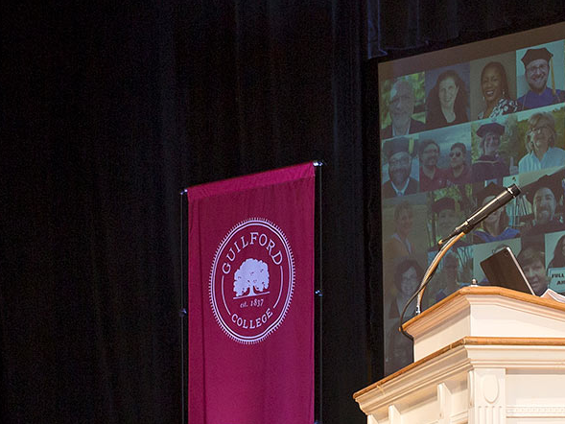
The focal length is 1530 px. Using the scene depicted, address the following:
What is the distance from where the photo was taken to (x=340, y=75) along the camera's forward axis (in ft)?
27.3

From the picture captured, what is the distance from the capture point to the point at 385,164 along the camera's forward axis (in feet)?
26.5

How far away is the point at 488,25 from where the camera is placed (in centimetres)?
752

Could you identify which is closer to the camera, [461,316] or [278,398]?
[461,316]

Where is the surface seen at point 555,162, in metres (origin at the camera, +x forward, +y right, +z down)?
(7.22, 1.29, -0.24)

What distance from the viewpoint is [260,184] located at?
8584 mm

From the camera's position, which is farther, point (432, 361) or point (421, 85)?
point (421, 85)

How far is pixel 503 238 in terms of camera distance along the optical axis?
7322 millimetres

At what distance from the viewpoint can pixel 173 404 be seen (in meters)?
8.98

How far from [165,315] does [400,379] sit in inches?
227

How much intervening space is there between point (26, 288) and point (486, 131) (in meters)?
3.54

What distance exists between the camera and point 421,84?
793 cm

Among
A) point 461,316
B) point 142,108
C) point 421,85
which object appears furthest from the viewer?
point 142,108

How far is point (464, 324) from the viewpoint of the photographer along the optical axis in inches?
124

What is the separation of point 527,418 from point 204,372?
586 centimetres

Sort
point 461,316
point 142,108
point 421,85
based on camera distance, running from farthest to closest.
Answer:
point 142,108
point 421,85
point 461,316

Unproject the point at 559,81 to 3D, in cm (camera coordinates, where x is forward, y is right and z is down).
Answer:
(730, 132, -63)

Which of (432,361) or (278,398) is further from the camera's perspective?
(278,398)

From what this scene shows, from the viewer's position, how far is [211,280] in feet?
28.8

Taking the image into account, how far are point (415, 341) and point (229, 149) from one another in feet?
17.5

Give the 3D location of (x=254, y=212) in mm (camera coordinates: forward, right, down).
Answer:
(8582, -151, 5)

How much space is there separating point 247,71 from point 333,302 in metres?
1.48

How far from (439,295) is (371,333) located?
21.2 inches
